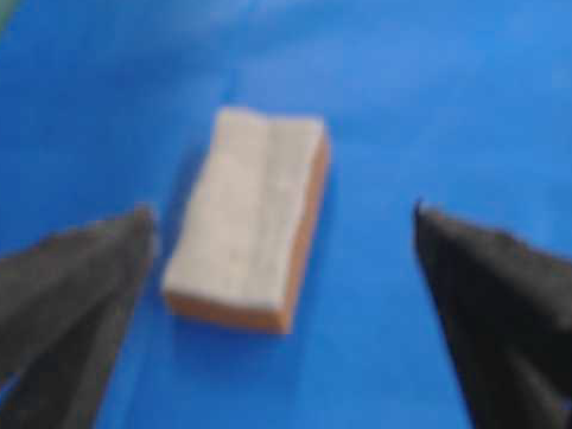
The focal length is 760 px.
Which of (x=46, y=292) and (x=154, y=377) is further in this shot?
(x=154, y=377)

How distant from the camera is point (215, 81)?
443 millimetres

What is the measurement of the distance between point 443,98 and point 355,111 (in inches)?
1.91

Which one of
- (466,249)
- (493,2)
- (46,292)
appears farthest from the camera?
(493,2)

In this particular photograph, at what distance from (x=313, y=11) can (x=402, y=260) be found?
7.46 inches

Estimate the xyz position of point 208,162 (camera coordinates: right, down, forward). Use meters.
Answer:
(-0.038, -0.025, 0.365)

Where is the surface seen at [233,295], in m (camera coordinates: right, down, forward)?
(-0.022, 0.035, 0.322)

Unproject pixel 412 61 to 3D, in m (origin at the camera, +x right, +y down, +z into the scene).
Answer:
(0.073, -0.089, 0.435)

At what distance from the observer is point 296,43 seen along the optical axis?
1.491 feet

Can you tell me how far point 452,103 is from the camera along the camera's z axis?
41.2 cm

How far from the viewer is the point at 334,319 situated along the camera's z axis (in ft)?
1.135

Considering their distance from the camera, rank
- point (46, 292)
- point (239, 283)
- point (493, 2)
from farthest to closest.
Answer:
point (493, 2) > point (239, 283) > point (46, 292)

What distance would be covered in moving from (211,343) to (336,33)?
0.211m

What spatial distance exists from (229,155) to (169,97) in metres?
0.092

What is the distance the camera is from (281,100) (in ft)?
1.407

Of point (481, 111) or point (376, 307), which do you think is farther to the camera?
point (481, 111)

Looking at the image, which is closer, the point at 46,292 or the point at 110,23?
the point at 46,292

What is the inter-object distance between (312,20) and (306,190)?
15.6 centimetres

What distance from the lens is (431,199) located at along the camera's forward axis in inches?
14.85

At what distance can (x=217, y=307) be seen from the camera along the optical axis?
0.330m

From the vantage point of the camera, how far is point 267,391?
0.330m

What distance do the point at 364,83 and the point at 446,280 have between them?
0.982 feet

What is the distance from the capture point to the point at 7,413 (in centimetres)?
12.7
